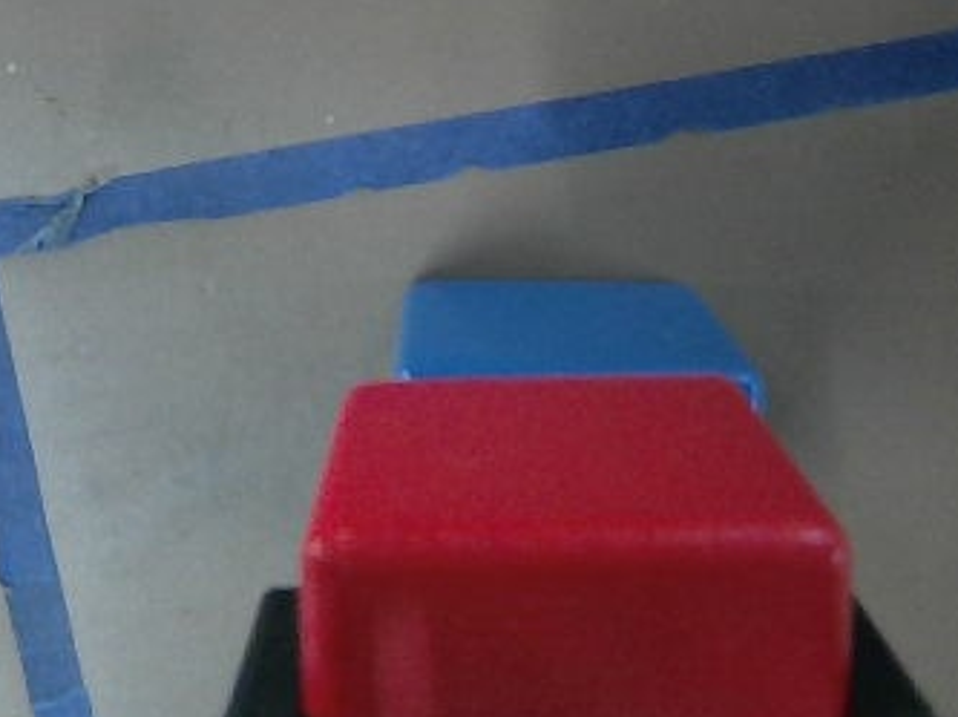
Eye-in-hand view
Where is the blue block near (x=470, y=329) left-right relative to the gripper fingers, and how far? 1.0 centimeters left
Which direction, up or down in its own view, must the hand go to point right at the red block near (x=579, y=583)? Up
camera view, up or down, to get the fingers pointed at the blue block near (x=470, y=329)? Up
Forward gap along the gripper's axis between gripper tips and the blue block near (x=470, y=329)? 4.2 centimeters
